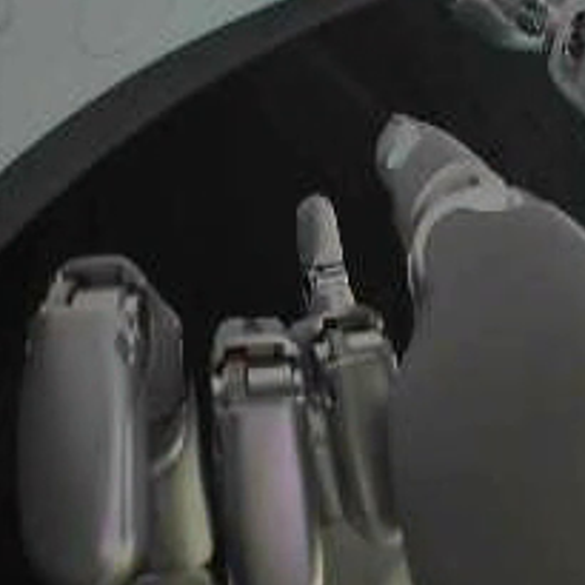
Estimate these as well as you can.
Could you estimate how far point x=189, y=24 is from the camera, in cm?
roughly 23.5 centimetres
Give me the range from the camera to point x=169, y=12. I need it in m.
roughly 0.212 metres
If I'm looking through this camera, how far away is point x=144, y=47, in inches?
roughly 8.6 inches
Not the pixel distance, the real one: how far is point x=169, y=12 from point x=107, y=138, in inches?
roughly 4.1 inches
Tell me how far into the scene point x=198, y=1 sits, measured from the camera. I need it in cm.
roughly 22.2 centimetres
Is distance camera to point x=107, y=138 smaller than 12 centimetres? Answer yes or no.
no
